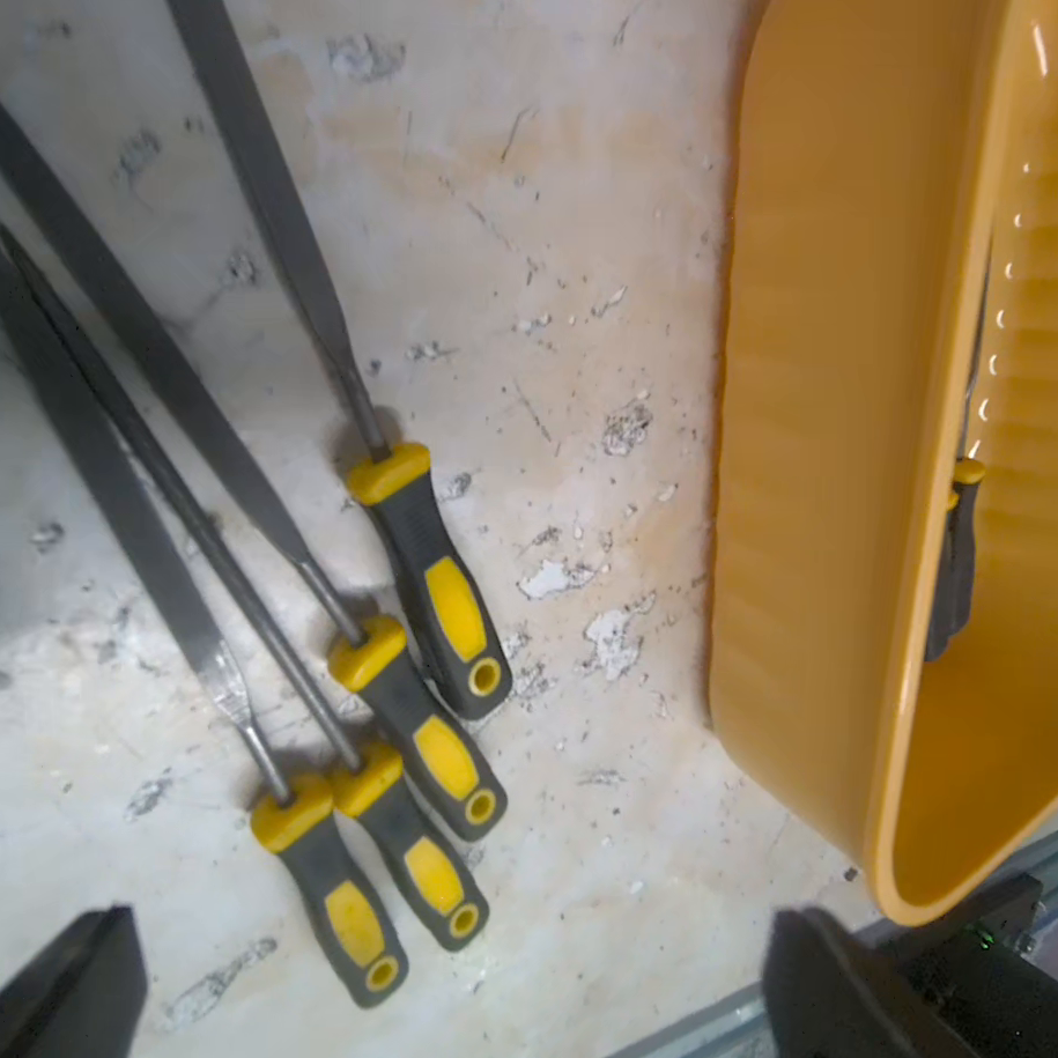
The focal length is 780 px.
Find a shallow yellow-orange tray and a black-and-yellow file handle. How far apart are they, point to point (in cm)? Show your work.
Shallow yellow-orange tray: at (916, 106), depth ~ 14.7 cm
Black-and-yellow file handle: at (446, 607), depth ~ 16.0 cm
Gap in the image plane ~ 12.8 cm
Depth gap = 16.0 - 14.7 = 1.3 cm
Distance = sqrt(gap in the image plane**2 + depth gap**2) = sqrt(12.8**2 + 1.3**2) = 12.9 cm
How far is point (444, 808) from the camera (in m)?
0.177
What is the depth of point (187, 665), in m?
0.149
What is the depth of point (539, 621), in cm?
19.6
